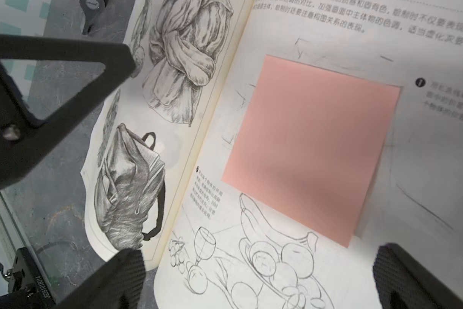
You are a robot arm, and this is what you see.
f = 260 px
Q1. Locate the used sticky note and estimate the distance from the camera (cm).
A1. x=309, y=145, 15.3 cm

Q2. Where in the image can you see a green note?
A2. I'd need a view that shows the green note, and this one doesn't.

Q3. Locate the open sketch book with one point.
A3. x=452, y=19

